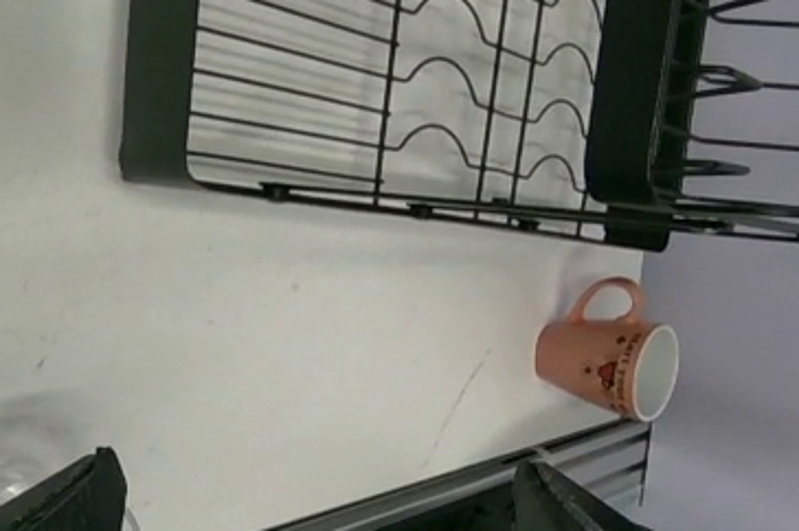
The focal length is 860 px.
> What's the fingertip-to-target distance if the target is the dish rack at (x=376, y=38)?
~34.5 centimetres
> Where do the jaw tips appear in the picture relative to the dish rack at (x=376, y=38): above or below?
below
